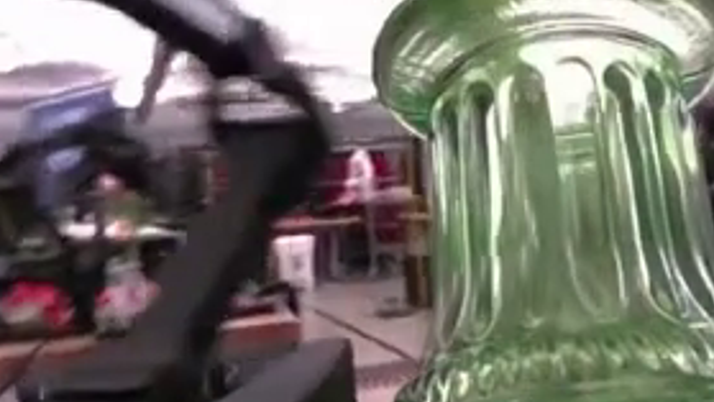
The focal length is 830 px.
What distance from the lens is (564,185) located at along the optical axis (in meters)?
0.094

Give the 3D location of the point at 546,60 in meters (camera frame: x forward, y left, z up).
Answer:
(0.102, -0.024, 0.018)

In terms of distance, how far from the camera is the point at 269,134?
62.3 centimetres

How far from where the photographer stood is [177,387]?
49.3 cm

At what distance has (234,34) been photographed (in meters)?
0.595

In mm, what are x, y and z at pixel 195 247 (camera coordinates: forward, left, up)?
(567, 101, -30)

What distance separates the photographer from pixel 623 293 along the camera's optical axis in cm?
8.6

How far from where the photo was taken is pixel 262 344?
1.587 metres

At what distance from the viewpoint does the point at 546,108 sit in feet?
0.323

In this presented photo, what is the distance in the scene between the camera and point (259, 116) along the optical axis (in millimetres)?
624

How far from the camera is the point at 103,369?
471 millimetres

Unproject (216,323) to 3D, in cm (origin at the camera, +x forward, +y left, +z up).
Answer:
(54.1, 8.5, -7.7)
